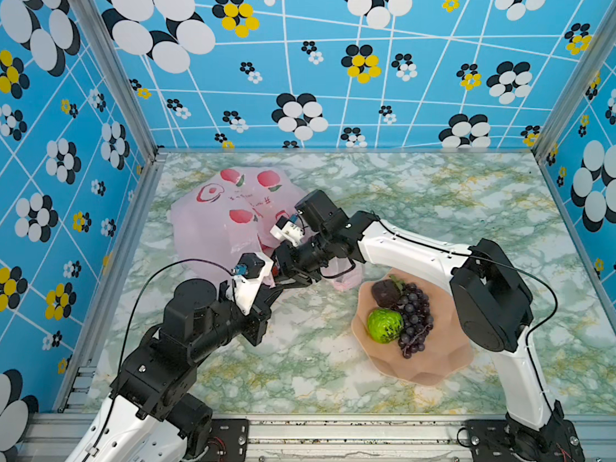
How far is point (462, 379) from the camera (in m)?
0.82
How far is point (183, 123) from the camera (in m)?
1.20
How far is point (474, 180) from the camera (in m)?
1.16
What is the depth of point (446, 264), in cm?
55.6
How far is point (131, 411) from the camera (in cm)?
49.6
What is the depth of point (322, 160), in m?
1.21
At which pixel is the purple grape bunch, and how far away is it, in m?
(416, 332), 0.830 m
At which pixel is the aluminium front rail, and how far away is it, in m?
(315, 457), 0.739 m
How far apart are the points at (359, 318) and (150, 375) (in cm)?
45.1
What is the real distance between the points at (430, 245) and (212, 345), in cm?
35.2
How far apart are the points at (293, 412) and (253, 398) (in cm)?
8.5
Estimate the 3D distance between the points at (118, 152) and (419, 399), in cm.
94.7
